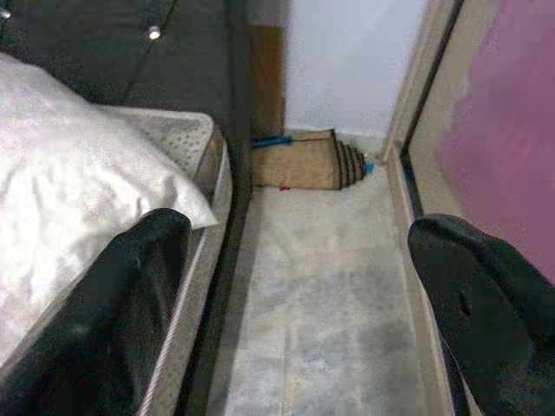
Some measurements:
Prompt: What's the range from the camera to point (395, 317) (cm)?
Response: 86.3 centimetres

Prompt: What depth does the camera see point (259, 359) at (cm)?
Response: 79.7 centimetres

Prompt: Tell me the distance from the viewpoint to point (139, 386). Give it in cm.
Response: 7.0 centimetres

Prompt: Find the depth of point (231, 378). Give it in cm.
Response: 77.1 centimetres

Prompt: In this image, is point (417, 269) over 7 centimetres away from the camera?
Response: Yes

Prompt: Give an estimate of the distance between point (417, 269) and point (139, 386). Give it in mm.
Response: 77 millimetres

